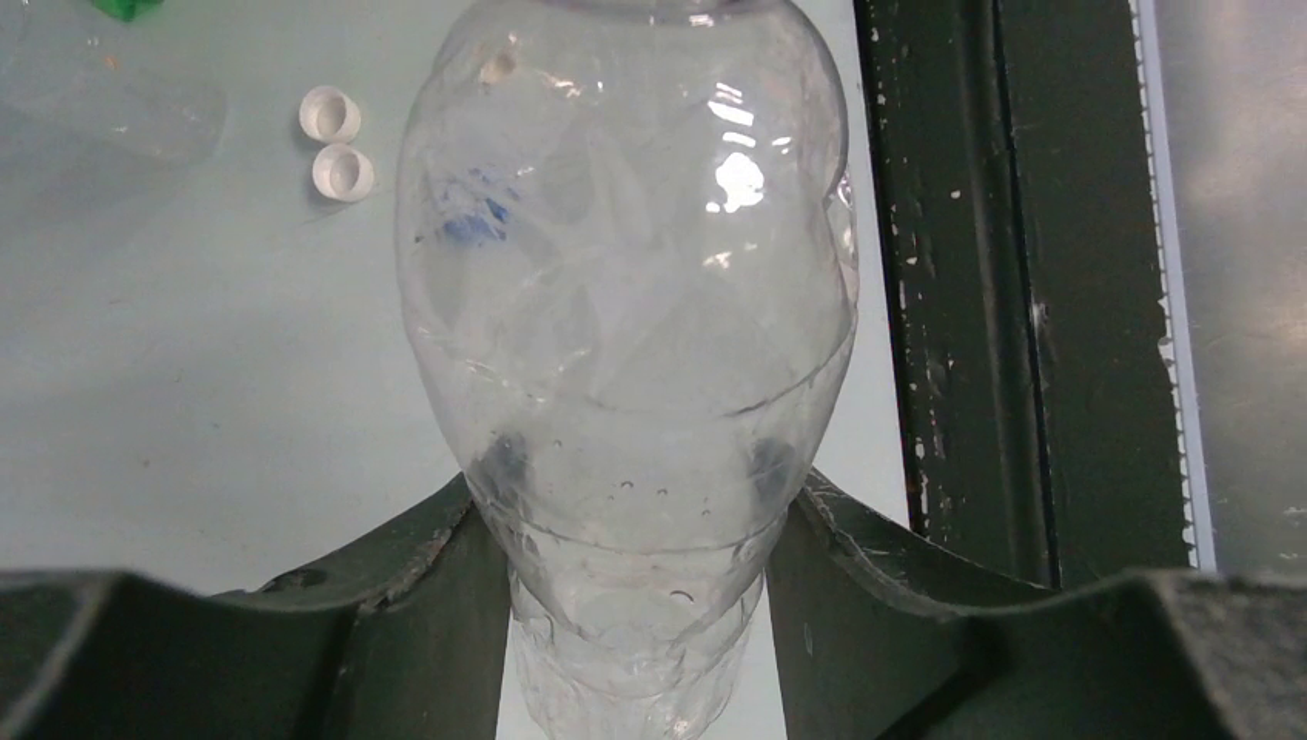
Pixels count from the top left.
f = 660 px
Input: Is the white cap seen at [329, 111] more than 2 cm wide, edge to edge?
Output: yes
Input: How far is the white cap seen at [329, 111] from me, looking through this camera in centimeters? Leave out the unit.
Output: 38.2
